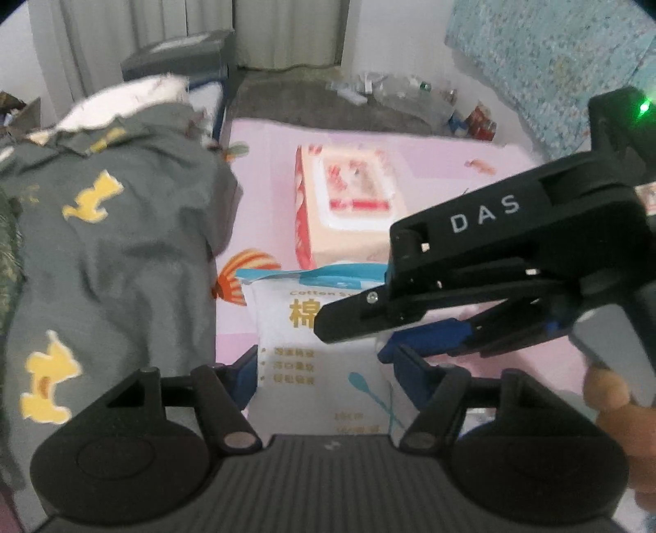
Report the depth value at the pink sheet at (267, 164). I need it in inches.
14.2 in
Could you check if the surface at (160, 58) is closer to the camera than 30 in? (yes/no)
No
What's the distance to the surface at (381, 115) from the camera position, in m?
1.431 m
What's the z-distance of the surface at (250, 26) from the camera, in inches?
56.1 in
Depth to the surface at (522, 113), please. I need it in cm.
103.6 cm
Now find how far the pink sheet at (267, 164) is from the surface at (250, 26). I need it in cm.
186.8 cm
